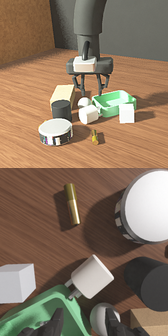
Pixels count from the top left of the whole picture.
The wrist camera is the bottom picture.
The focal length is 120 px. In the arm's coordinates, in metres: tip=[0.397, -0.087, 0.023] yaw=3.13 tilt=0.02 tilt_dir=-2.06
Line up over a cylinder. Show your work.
Cylinder: at (156, 283)
Where the gripper would land: (84, 288)
Error right in the picture ≈ 0.079 m
Error up in the picture ≈ 0.025 m
Picture right, in the arm's axes = (cos(yaw), sin(yaw)) = (cos(3.13), sin(3.13)) = (-1.000, 0.012)
Picture up, in the arm's axes = (-sin(yaw), cos(yaw)) = (-0.012, -1.000)
Move = error right * picture right + error up * picture up = 0.079 * (-1.000, 0.012) + 0.025 * (-0.012, -1.000) = (-0.079, -0.024) m
Goal = tip + move = (0.397, -0.087) + (-0.079, -0.024) = (0.318, -0.111) m
Length of the move = sqrt((-0.079)^2 + (-0.024)^2) = 0.083 m
Already lined up (within 0.02 m)? 0.083 >= 0.02, so no
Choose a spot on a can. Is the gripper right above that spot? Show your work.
Can: at (153, 207)
Where the gripper would land: (84, 288)
Error right in the picture ≈ 0.078 m
Error up in the picture ≈ 0.108 m
Picture right, in the arm's axes = (cos(yaw), sin(yaw)) = (cos(3.13), sin(3.13)) = (-1.000, 0.012)
Picture up, in the arm's axes = (-sin(yaw), cos(yaw)) = (-0.012, -1.000)
Move = error right * picture right + error up * picture up = 0.078 * (-1.000, 0.012) + 0.108 * (-0.012, -1.000) = (-0.079, -0.107) m
Goal = tip + move = (0.397, -0.087) + (-0.079, -0.107) = (0.318, -0.194) m
Length of the move = sqrt((-0.079)^2 + (-0.107)^2) = 0.133 m
Lined up (within 0.02 m)? 0.133 >= 0.02, so no
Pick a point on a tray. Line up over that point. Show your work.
Tray: at (45, 316)
Where the gripper would land: (84, 288)
Error right in the picture ≈ -0.061 m
Error up in the picture ≈ -0.051 m
Picture right, in the arm's axes = (cos(yaw), sin(yaw)) = (cos(3.13), sin(3.13)) = (-1.000, 0.012)
Picture up, in the arm's axes = (-sin(yaw), cos(yaw)) = (-0.012, -1.000)
Move = error right * picture right + error up * picture up = -0.061 * (-1.000, 0.012) + (-0.051) * (-0.012, -1.000) = (0.062, 0.050) m
Goal = tip + move = (0.397, -0.087) + (0.062, 0.050) = (0.459, -0.037) m
Length of the move = sqrt(0.062^2 + 0.050^2) = 0.080 m
Already lined up (within 0.02 m)? 0.080 >= 0.02, so no
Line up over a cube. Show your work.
Cube: at (10, 283)
Where the gripper would land: (84, 288)
Error right in the picture ≈ -0.087 m
Error up in the picture ≈ 0.019 m
Picture right, in the arm's axes = (cos(yaw), sin(yaw)) = (cos(3.13), sin(3.13)) = (-1.000, 0.012)
Picture up, in the arm's axes = (-sin(yaw), cos(yaw)) = (-0.012, -1.000)
Move = error right * picture right + error up * picture up = -0.087 * (-1.000, 0.012) + 0.019 * (-0.012, -1.000) = (0.087, -0.020) m
Goal = tip + move = (0.397, -0.087) + (0.087, -0.020) = (0.484, -0.107) m
Length of the move = sqrt(0.087^2 + (-0.020)^2) = 0.089 m
Already lined up (within 0.02 m)? 0.089 >= 0.02, so no
